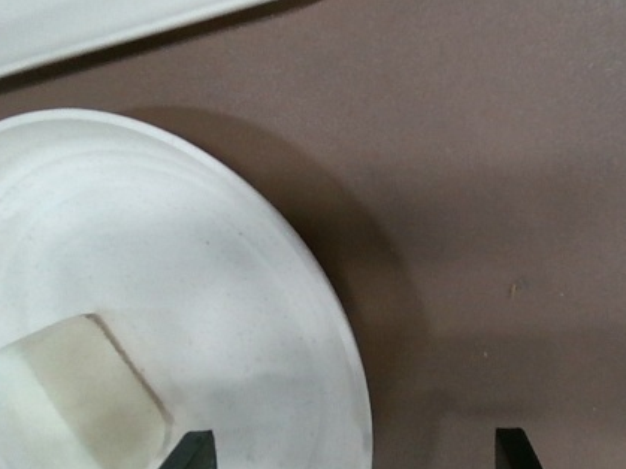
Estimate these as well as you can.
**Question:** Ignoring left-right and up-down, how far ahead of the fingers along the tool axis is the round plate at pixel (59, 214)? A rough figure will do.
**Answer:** around 6 cm

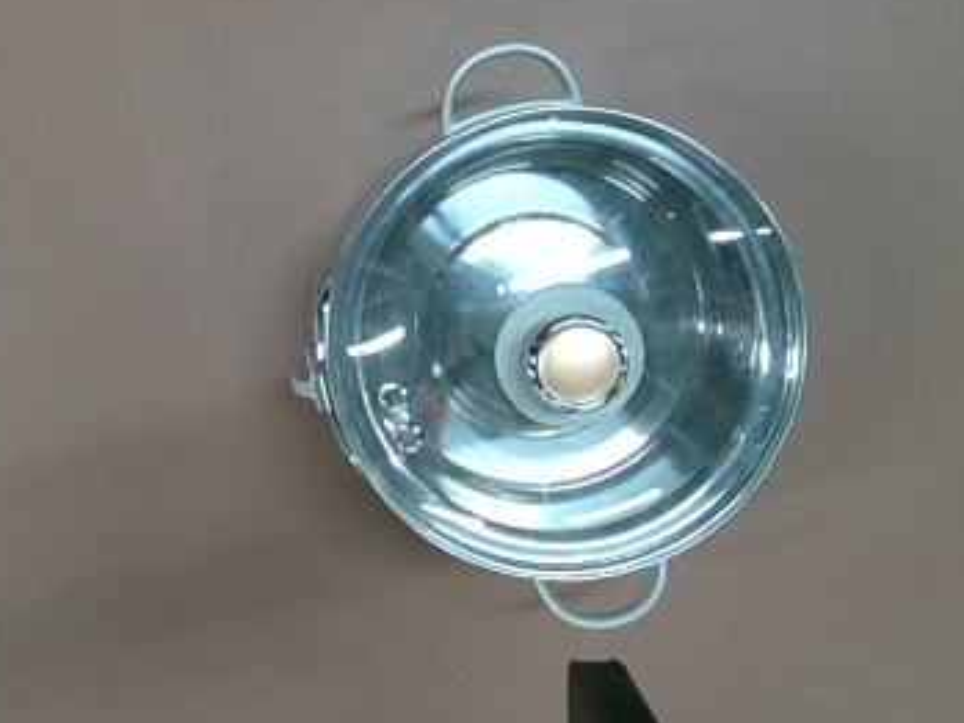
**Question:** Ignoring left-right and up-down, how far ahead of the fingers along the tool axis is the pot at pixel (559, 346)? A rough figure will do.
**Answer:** around 33 cm

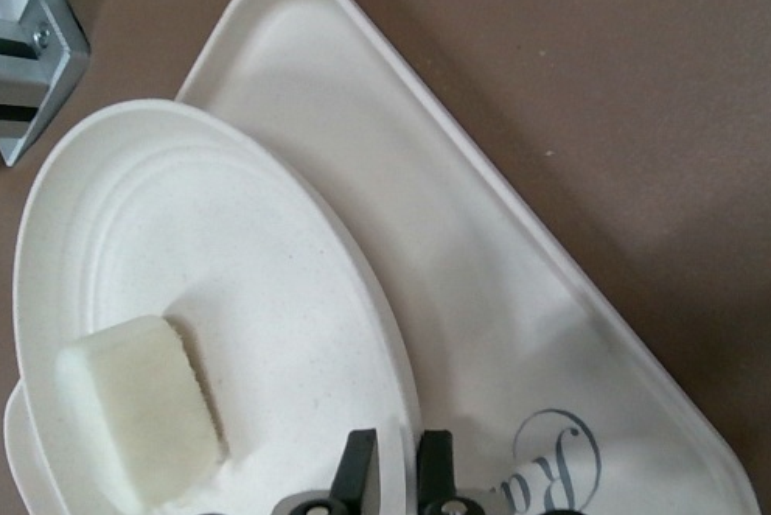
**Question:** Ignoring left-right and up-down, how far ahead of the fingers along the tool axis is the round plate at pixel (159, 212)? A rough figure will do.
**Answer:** around 8 cm

